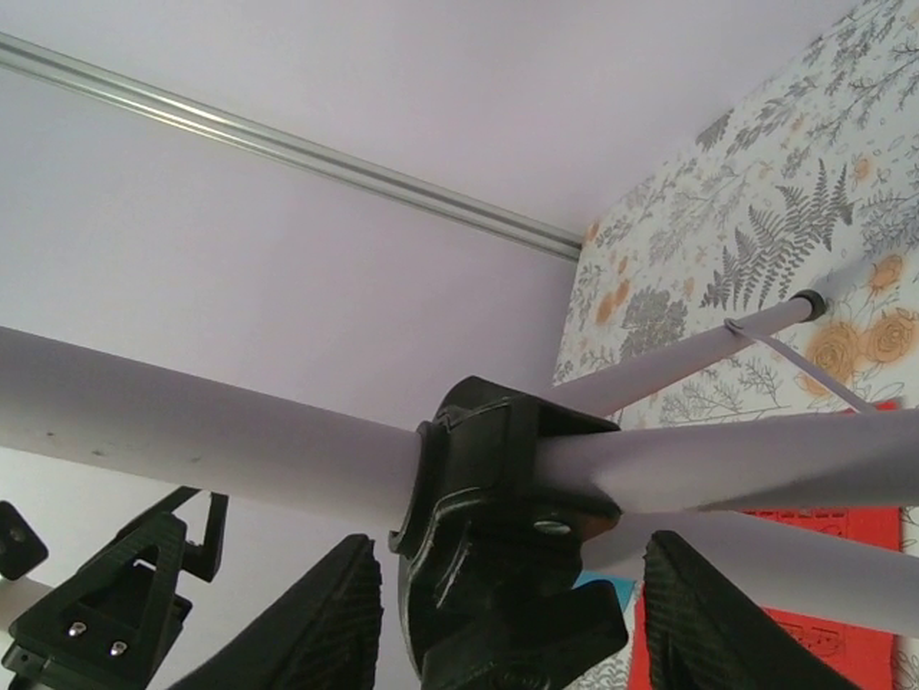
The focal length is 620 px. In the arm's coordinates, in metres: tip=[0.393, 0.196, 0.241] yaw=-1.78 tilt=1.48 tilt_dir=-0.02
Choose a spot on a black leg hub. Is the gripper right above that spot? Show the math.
Black leg hub: pixel (503, 519)
Where the gripper would land: (548, 577)
Error right in the image ~ 0.003 m
Error up in the image ~ 0.007 m
Image right, in the arm's axes = (cos(yaw), sin(yaw)) = (cos(-1.78), sin(-1.78)) = (-0.208, -0.978)
Image up, in the arm's axes = (-sin(yaw), cos(yaw)) = (0.978, -0.208)
Move = error right * image right + error up * image up = 0.003 * (-0.208, -0.978) + 0.007 * (0.978, -0.208) = (0.006, -0.004) m
Target = tip + move = (0.393, 0.196) + (0.006, -0.004) = (0.399, 0.192) m
Distance to move = sqrt(0.006**2 + (-0.004)**2) = 0.007 m
Lined up (within 0.02 m)? 0.007 < 0.02, so yes
